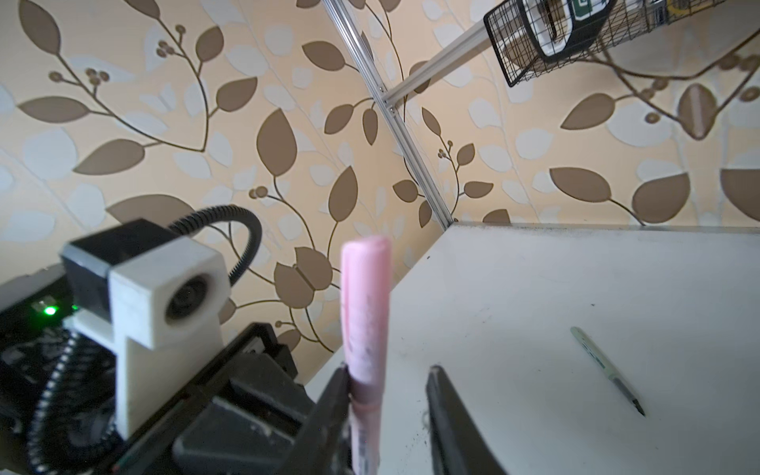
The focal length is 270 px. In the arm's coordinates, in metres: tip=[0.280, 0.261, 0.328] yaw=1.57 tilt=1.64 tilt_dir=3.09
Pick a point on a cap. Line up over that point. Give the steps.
Cap: at (366, 313)
Going straight down, the gripper lands at: (387, 384)
Offset right in the picture ≈ 0.012 m (measured parallel to the ground, though from here the point appears left of the landing spot)
Offset up in the picture ≈ -0.007 m (measured parallel to the ground, though from here the point appears above the landing spot)
Picture right, in the arm's axes = (cos(yaw), sin(yaw)) = (cos(1.57), sin(1.57)) = (0.001, 1.000)
Picture up, in the arm's axes = (-sin(yaw), cos(yaw)) = (-1.000, 0.001)
Move = offset right × picture right + offset up × picture up = 0.012 × (0.001, 1.000) + (-0.007) × (-1.000, 0.001) = (0.007, 0.012) m
Target = tip + move = (0.280, 0.261) + (0.007, 0.012) = (0.287, 0.273) m
Distance to move = √(0.007² + 0.012²) = 0.014 m
Lined up already (within 0.02 m)? 0.014 < 0.02, so yes
